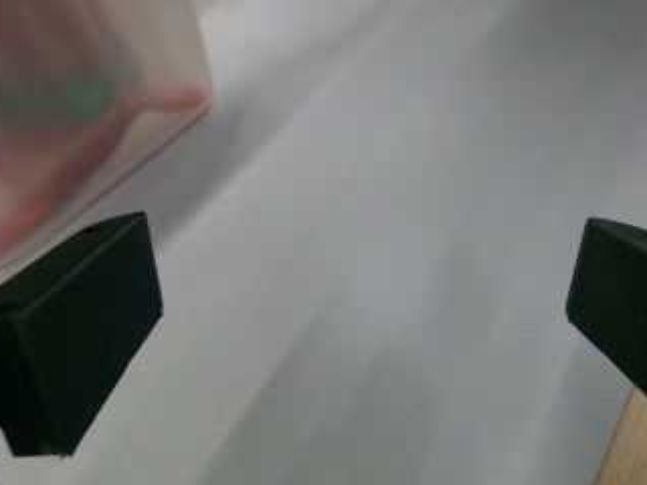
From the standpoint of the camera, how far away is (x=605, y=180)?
16.3cm

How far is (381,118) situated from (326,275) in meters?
0.081

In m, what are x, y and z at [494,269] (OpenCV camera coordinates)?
(0.059, 0.009, 0.149)

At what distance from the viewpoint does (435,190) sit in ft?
0.554

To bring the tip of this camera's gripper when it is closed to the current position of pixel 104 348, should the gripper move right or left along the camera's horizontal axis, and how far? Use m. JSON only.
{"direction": "left", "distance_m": 0.045}

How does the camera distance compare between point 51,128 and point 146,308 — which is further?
point 51,128

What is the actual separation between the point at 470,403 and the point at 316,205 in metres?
0.089

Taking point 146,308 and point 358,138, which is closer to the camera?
point 146,308

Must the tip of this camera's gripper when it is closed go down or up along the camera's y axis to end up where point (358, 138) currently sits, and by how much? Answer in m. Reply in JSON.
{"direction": "up", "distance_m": 0.047}

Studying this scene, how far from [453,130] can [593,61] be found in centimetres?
7.8

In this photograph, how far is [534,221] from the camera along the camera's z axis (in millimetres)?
157

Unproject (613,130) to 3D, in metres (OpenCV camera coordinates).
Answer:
(0.118, -0.046, 0.175)

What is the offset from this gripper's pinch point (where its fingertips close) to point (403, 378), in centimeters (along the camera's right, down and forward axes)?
(1.2, 4.0, 2.2)

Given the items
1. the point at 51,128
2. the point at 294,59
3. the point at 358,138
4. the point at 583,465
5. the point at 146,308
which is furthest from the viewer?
the point at 294,59

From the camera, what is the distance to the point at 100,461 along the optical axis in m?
0.131

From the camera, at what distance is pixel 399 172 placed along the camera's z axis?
17.6 centimetres

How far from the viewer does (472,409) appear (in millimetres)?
126

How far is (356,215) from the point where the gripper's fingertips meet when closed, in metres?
0.057

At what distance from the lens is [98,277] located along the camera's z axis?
0.213 feet

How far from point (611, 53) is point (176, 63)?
0.194 metres

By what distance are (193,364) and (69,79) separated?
103mm

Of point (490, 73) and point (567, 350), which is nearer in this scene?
point (567, 350)

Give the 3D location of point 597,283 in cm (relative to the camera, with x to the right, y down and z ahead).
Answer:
(5.6, 0.8, 8.8)

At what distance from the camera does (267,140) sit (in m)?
0.193

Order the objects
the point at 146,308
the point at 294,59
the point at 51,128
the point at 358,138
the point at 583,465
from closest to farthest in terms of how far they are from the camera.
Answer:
the point at 146,308 → the point at 583,465 → the point at 51,128 → the point at 358,138 → the point at 294,59

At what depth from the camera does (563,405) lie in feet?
0.407

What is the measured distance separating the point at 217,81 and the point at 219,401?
154 mm
